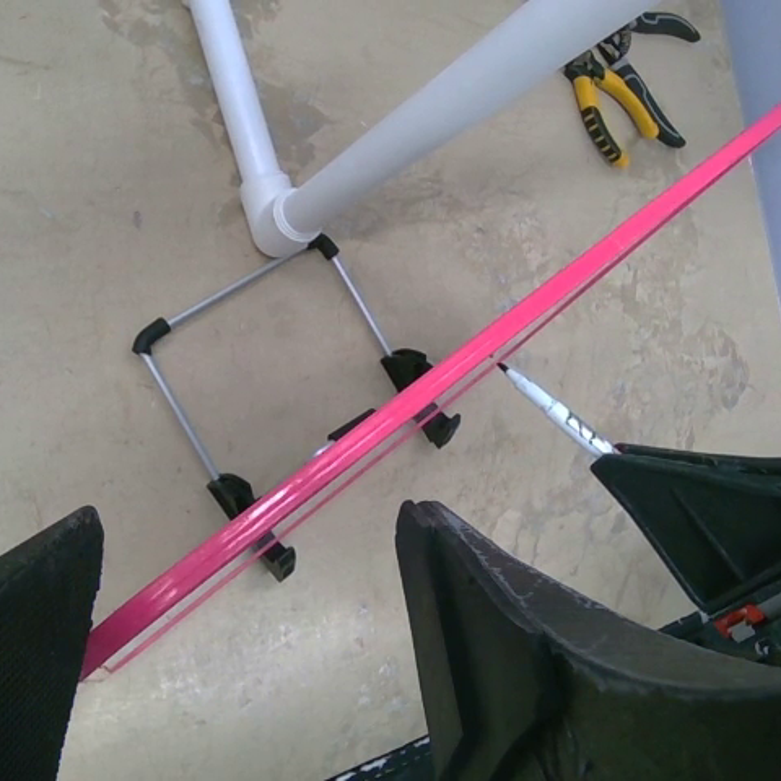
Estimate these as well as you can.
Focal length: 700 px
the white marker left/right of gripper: right
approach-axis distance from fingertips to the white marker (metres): 0.14
